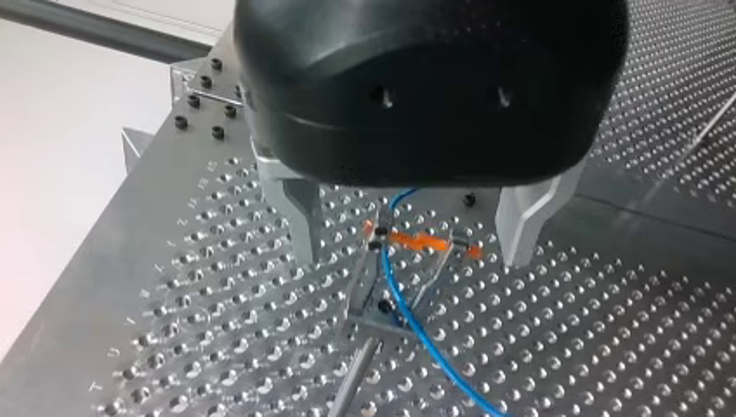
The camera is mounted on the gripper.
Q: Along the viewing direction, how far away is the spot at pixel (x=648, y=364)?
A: Approximately 0.371 meters
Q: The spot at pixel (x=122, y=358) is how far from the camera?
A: Approximately 0.287 meters
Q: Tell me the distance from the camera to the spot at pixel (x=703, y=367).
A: Approximately 0.380 meters
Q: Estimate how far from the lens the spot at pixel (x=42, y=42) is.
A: Approximately 0.498 meters
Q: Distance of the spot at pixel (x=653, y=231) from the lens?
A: Approximately 0.472 meters
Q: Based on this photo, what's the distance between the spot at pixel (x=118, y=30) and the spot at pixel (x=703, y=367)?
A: Approximately 0.601 meters
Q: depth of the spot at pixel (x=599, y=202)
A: Approximately 0.483 meters
